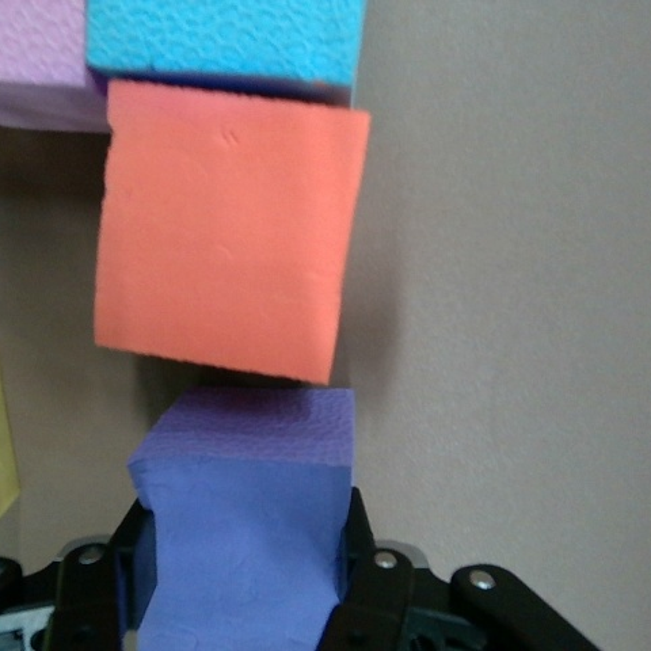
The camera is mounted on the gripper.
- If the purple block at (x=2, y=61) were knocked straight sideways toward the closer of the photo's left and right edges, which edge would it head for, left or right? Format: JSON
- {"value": "left"}
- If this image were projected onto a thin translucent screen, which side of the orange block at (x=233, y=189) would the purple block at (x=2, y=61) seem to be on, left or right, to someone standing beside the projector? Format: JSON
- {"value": "left"}
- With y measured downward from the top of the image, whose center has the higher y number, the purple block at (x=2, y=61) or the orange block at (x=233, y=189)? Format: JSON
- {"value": "the orange block"}
